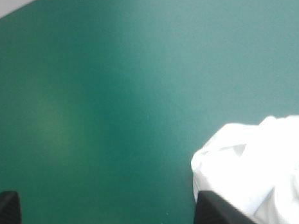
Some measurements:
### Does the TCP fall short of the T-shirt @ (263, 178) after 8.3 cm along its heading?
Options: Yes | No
Yes

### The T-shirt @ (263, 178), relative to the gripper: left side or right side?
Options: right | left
right

